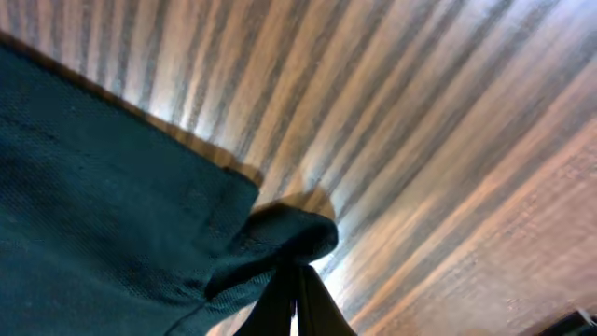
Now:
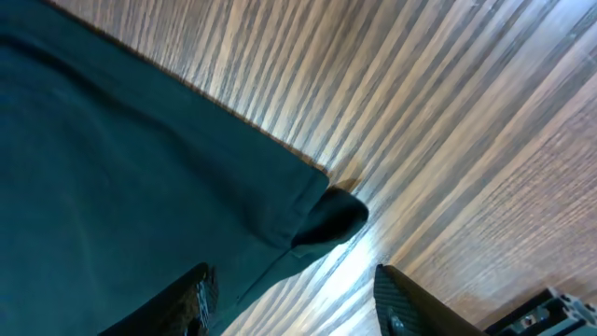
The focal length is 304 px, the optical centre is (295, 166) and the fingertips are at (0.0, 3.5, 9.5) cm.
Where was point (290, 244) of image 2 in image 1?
[203, 294]
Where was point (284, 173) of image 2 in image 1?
[172, 182]
